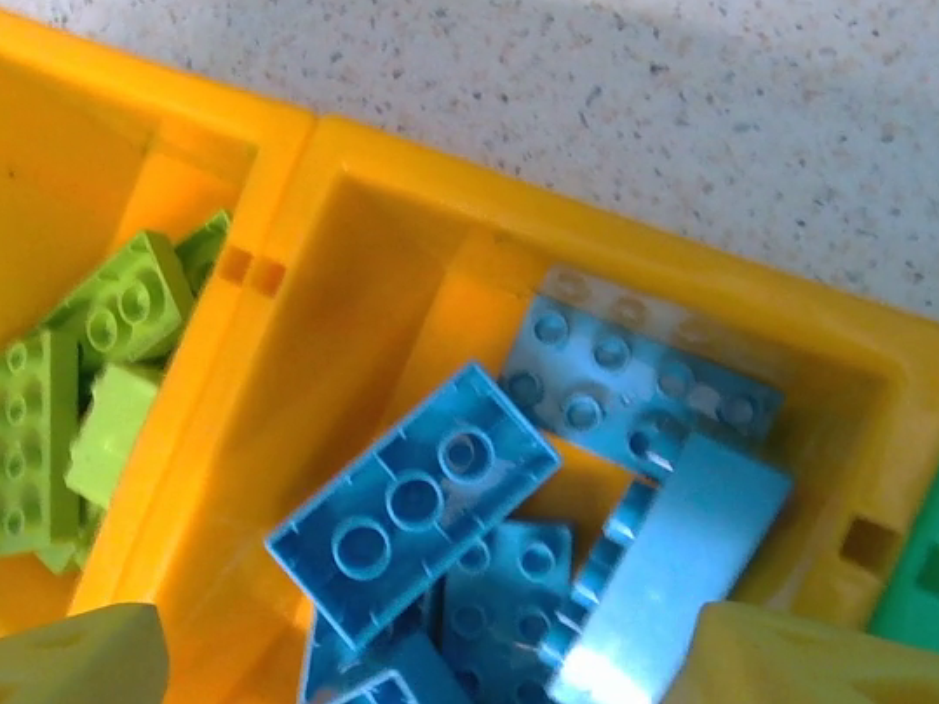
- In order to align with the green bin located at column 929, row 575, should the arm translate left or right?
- Right.
